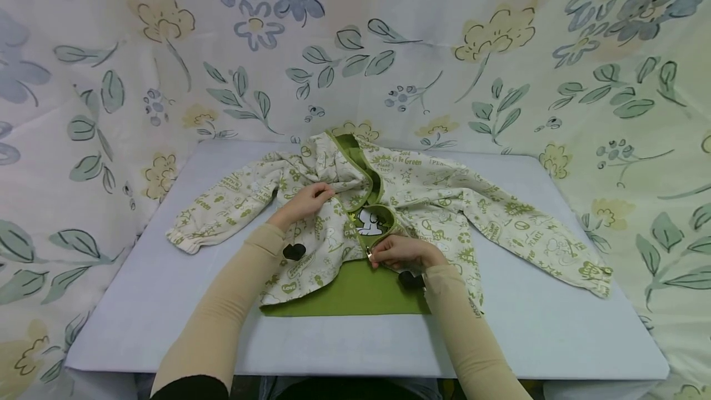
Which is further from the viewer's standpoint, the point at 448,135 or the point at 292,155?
the point at 448,135

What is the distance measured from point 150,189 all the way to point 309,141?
372 millimetres

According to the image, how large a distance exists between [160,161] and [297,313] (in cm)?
49.8

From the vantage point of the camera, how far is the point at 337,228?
500 millimetres

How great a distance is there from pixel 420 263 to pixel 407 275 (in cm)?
4.6

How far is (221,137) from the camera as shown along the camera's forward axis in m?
0.74

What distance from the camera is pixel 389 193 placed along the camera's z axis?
58.2cm

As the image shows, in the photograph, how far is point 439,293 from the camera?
416 millimetres

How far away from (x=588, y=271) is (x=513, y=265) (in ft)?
0.46

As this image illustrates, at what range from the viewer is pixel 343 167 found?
571 millimetres

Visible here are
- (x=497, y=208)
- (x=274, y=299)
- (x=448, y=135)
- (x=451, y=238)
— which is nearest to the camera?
(x=274, y=299)

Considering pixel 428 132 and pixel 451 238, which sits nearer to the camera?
pixel 451 238

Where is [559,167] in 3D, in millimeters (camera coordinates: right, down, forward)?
(548, -97, 700)

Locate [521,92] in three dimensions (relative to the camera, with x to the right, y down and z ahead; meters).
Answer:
(0.373, -0.270, 0.585)

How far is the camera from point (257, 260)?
398mm

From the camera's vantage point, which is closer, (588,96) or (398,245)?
(398,245)

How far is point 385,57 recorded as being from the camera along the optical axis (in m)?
0.54

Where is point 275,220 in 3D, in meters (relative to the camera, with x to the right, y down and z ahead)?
(-0.142, 0.041, 0.456)

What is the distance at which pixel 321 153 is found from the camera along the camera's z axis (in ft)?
1.89

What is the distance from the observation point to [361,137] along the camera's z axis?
740mm

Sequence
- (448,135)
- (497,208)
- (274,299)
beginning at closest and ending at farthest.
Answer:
(274,299) → (497,208) → (448,135)

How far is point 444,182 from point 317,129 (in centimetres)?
37.2

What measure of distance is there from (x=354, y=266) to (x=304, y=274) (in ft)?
0.34
